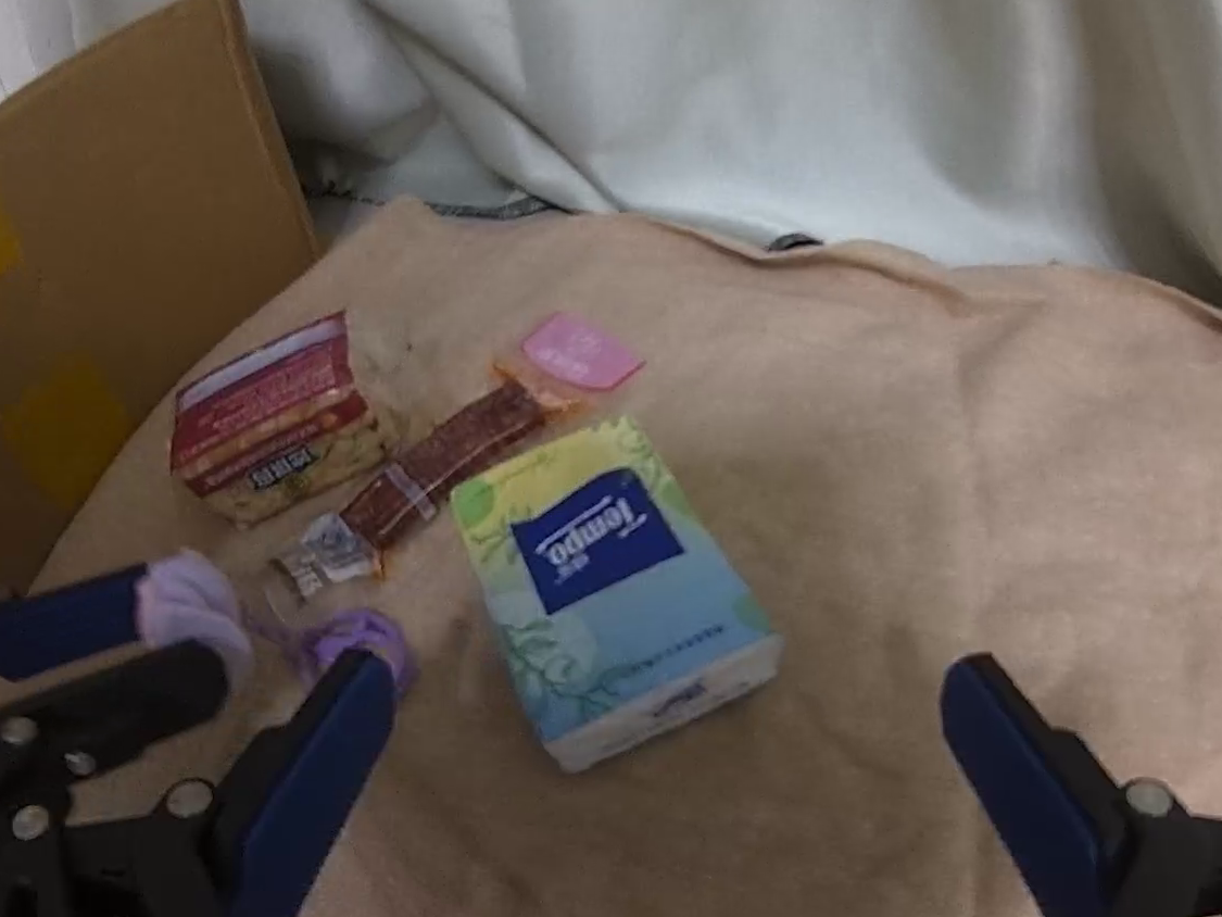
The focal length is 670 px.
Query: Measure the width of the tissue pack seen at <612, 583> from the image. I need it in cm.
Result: I'd put it at 4.9 centimetres.
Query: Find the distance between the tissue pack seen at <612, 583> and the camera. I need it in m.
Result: Somewhere near 0.133 metres.
